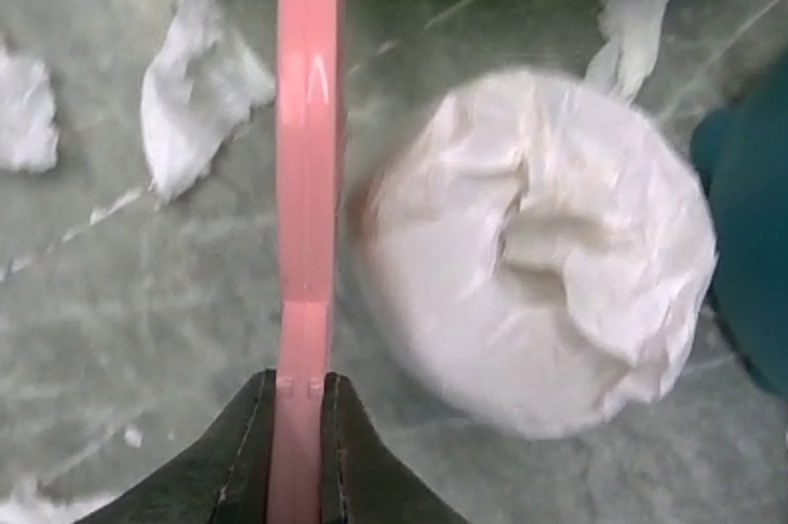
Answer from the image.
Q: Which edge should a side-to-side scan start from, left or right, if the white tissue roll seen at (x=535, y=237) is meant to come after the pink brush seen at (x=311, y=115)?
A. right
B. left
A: B.
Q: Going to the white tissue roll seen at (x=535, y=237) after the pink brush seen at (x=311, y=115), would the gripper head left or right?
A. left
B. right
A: B.
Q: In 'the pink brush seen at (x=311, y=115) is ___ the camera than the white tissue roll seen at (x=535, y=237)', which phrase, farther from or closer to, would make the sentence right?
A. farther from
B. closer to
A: B.
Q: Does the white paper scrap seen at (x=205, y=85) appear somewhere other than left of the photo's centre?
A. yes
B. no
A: B.
